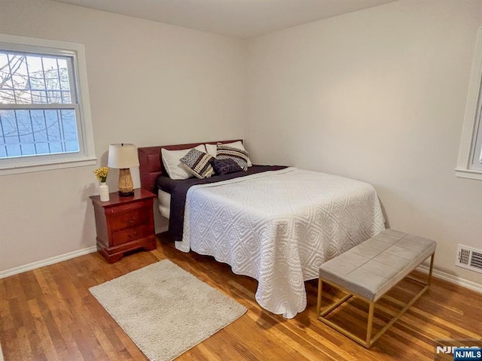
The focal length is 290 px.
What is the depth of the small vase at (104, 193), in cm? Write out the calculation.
Opposite edges: (102, 182), (105, 202)
Real size ≈ 18.8 cm
Size in the image = sqrt((105 - 102)^2 + (202 - 182)^2) = 20 px
Depth = focal length * real size / size in the image = 290 * 18.8 / 20 = 272.6 cm
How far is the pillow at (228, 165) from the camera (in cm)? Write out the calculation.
Opposite edges: (211, 166), (241, 167)
Real size ≈ 33.5 cm
Size in the image = sqrt((241 - 211)^2 + (167 - 166)^2) = 30 px
Depth = focal length * real size / size in the image = 290 * 33.5 / 30 = 323.8 cm
